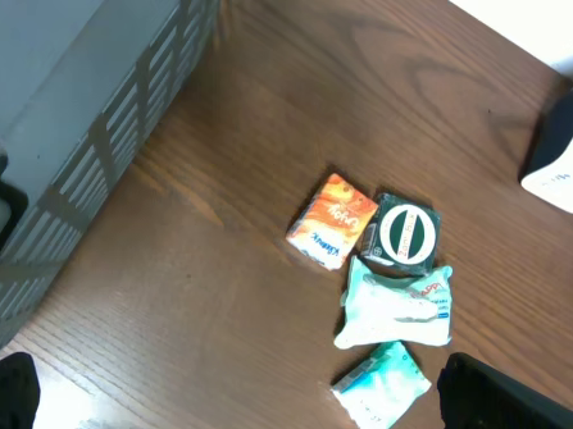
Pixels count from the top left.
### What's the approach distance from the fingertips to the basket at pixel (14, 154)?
Roughly 3.2 cm.

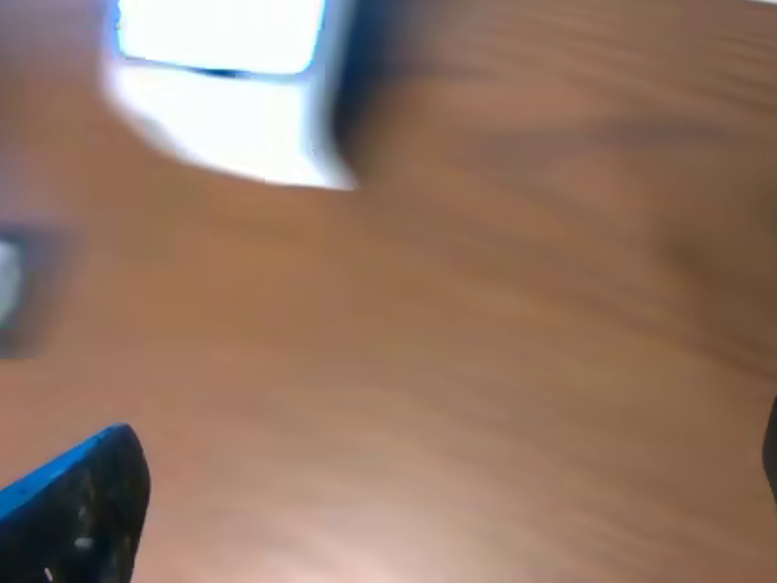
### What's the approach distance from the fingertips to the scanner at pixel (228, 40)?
Roughly 20.6 cm.

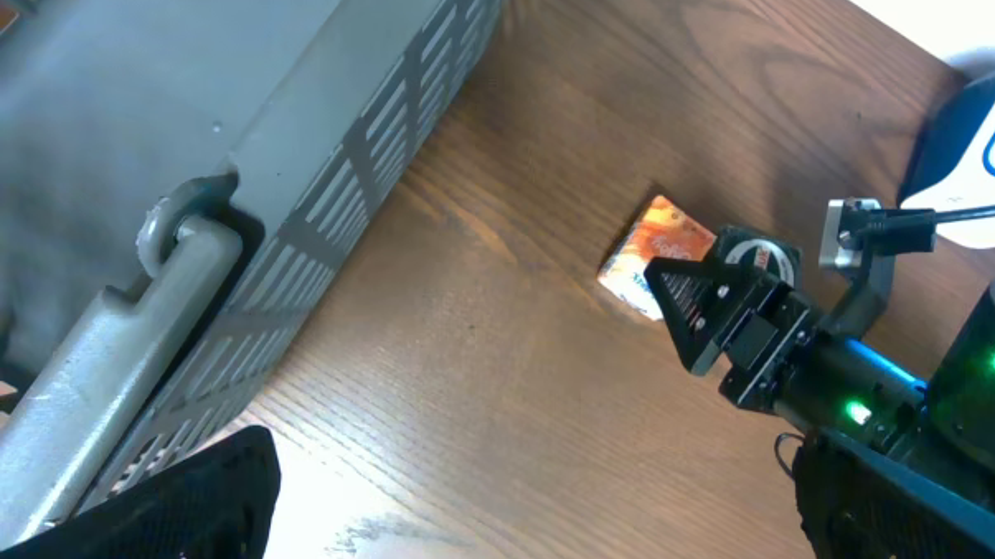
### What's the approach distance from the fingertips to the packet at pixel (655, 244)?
Roughly 27.2 cm.

